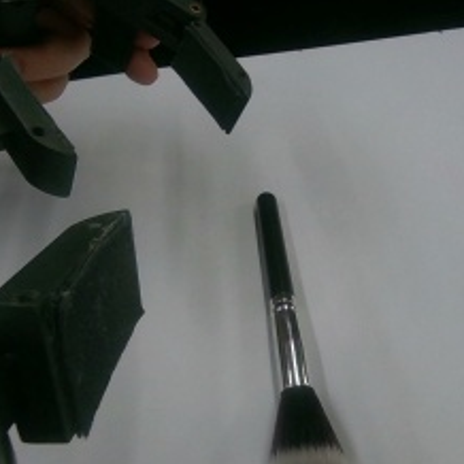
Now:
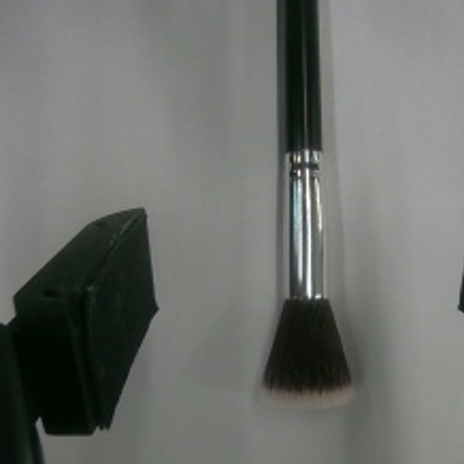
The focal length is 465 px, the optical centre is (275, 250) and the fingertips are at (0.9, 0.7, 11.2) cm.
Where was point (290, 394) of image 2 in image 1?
[291, 451]
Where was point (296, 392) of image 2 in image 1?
[297, 450]
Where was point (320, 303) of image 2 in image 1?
[307, 388]
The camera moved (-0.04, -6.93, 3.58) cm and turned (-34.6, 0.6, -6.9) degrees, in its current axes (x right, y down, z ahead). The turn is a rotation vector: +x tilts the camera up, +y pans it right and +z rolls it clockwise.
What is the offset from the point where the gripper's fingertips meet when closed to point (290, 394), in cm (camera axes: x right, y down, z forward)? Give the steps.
Match in image 1: (291, 451)
Lens distortion: small
Without the rotation = (291, 451) rotated by (34.6, -0.6, 6.9) degrees = (279, 159)
Disparity in y = 159 − 394 = -235 px
Pixels from centre = 159 − 250 = -91 px
Depth = (focal length × move down − pixels from centre × move ahead) ÷ disparity = (465 × (-6.93) − (-91) × 3.58) ÷ (-235) = (-3222.45 − (-325.78)) ÷ (-235) = -2896.67 ÷ (-235) = 12.3 cm
Right of the camera = (x − centre x) × depth ÷ focal length = (290 − 275) × 12.3 ÷ 465 = 0.4 cm
Down from the camera = (y − centre y) × depth ÷ focal length = (394 − 250) × 12.3 ÷ 465 = 3.8 cm
From the fingertips = (right, down, depth) − fingertips = (0.4, 3.8, 12.3) − (0.9, 0.7, 11.2) = (-0.5, 3.1, 1.1) cm
Would closing now pinch that exact spot? no
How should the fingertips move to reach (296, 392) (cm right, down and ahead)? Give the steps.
Match in image 1: (297, 450)
Lens distortion: small
Without the rotation = (297, 450) rotated by (34.6, -0.6, 6.9) degrees = (285, 158)
Disparity in y = 158 − 392 = -234 px
Pixels from centre = 158 − 250 = -92 px
Depth = (focal length × move down − pixels from centre × move ahead) ÷ disparity = (465 × (-6.93) − (-92) × 3.58) ÷ (-234) = (-3222.45 − (-329.36)) ÷ (-234) = -2893.09 ÷ (-234) = 12.4 cm
Right of the camera = (x − centre x) × depth ÷ focal length = (296 − 275) × 12.4 ÷ 465 = 0.6 cm
Down from the camera = (y − centre y) × depth ÷ focal length = (392 − 250) × 12.4 ÷ 465 = 3.8 cm
From the fingertips = (right, down, depth) − fingertips = (0.6, 3.8, 12.4) − (0.9, 0.7, 11.2) = (-0.3, 3.1, 1.2) cm
Would closing now pinch that exact spot? no
